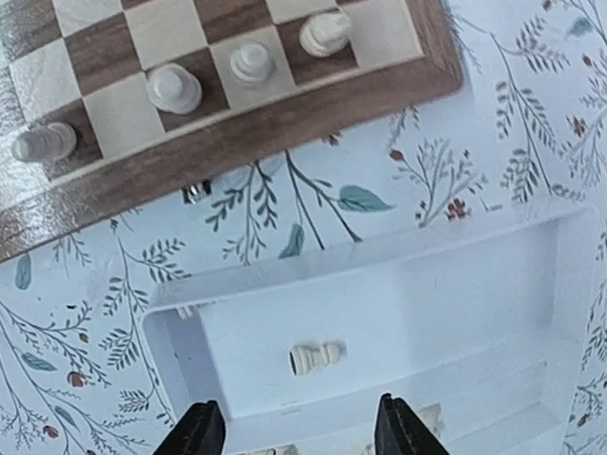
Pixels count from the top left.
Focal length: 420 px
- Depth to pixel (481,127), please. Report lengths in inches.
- 8.9 inches
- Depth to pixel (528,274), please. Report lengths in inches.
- 10.1 inches
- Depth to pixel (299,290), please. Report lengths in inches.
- 9.0 inches
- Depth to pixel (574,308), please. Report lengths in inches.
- 9.7 inches
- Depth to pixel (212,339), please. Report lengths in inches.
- 8.9 inches
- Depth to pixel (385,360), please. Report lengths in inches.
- 9.9 inches
